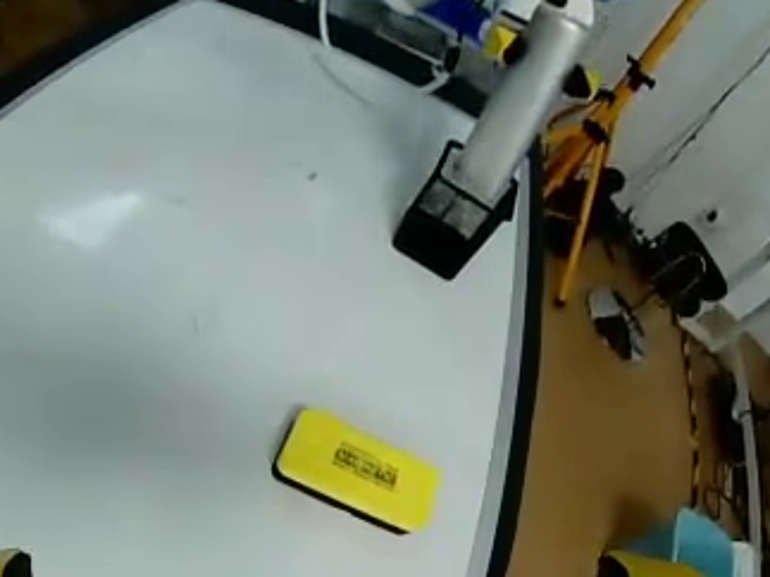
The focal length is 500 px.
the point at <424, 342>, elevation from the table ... 0.0 inches
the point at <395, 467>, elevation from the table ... 1.0 inches
